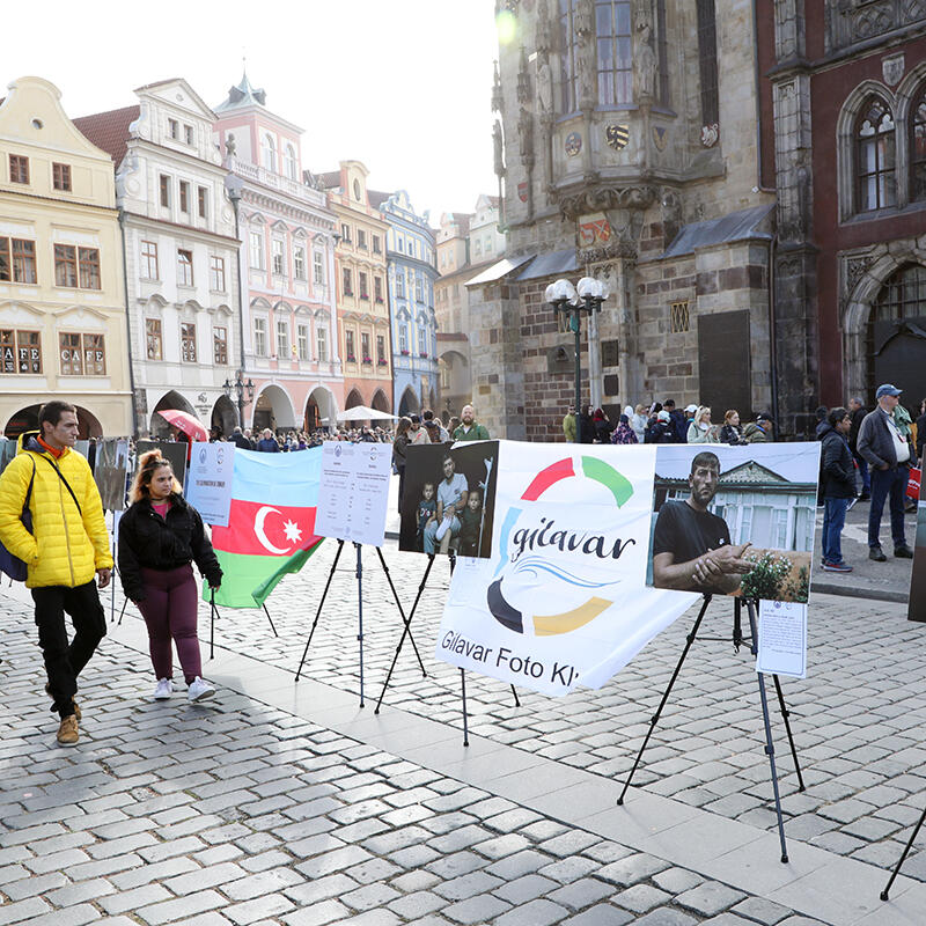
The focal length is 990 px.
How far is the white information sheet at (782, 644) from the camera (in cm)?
416.0
